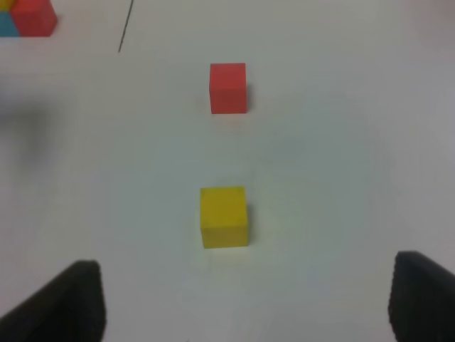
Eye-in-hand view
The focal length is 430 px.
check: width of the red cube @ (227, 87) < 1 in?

no

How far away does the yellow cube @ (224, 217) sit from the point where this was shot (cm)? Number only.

37.2

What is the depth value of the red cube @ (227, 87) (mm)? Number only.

465

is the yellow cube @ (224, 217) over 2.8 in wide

no

